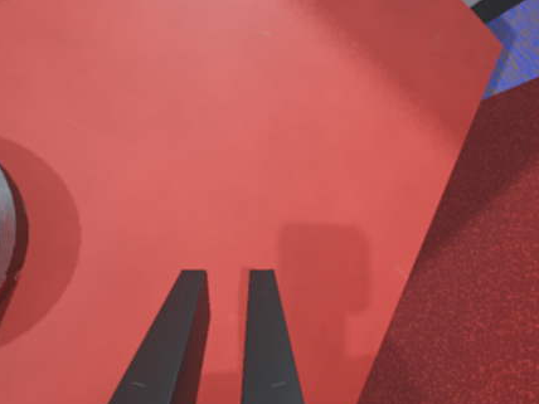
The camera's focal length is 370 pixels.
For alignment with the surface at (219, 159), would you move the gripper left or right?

left

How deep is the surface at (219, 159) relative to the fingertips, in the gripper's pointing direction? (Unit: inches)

4 inches

